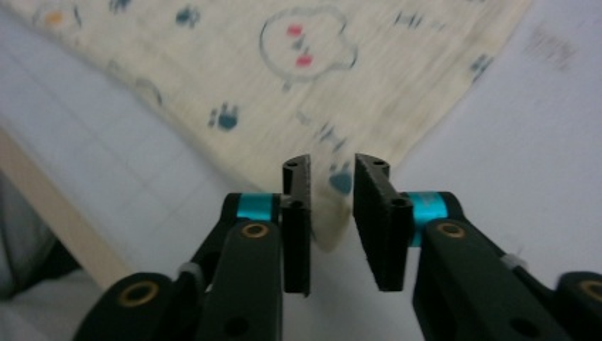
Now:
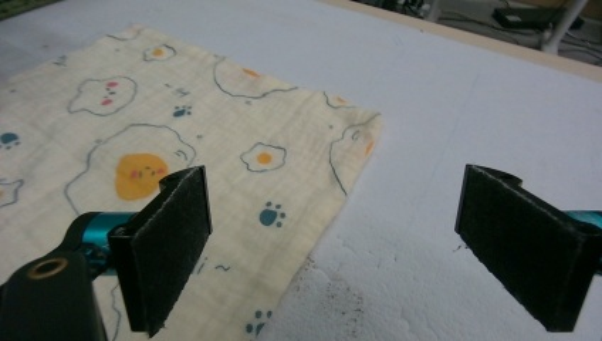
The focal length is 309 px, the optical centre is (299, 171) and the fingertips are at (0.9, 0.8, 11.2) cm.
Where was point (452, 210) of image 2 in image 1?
out of view
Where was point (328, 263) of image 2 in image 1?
[532, 23]
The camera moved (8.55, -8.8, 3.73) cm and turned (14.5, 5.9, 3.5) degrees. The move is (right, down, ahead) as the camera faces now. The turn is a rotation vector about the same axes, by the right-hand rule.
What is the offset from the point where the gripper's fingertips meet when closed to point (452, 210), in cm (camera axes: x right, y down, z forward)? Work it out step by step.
In image 1: out of view, so can't triangulate
Estimated depth ≈ 18.2 cm
Right of the camera = (x - centre x) · depth / focal length = (452 - 299) · 18.2 / 309 = 9.0 cm
Down from the camera = (y - centre y) · depth / focal length = (210 - 171) · 18.2 / 309 = 2.3 cm
Offset = (right, down, depth) - fingertips = (9.0, 2.3, 18.2) - (0.9, 0.8, 11.2) = (8.1, 1.5, 7.0) cm
Would the fingertips close on that exact spot? no
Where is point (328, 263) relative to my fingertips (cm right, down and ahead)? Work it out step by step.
In image 1: (532, 23)
Lens distortion: small
Corrected for the turn = (532, 23) rotated by (-14.5, -5.9, -3.5) degrees = (464, 106)
Disparity in y = 106 - 263 = -157 px
Pixels from centre = 106 - 171 = -65 px
Depth = (focal length · move down - pixels from centre · move ahead) / disparity = (309 · (-8.8) - (-65) · 3.73) / (-157) = (-2719.2 - (-242.45)) / (-157) = -2476.75 / (-157) = 15.8 cm
Right of the camera = (x - centre x) · depth / focal length = (328 - 299) · 15.8 / 309 = 1.5 cm
Down from the camera = (y - centre y) · depth / focal length = (263 - 171) · 15.8 / 309 = 4.7 cm
Offset = (right, down, depth) - fingertips = (1.5, 4.7, 15.8) - (0.9, 0.8, 11.2) = (0.6, 3.9, 4.6) cm
Would the fingertips close on that exact spot? no
